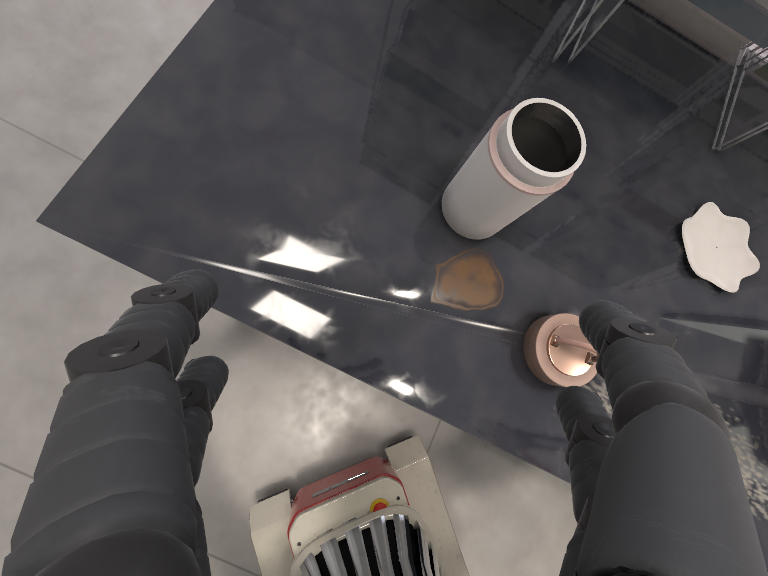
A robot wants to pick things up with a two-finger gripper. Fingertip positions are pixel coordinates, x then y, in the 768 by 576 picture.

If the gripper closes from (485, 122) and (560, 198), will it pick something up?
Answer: Yes

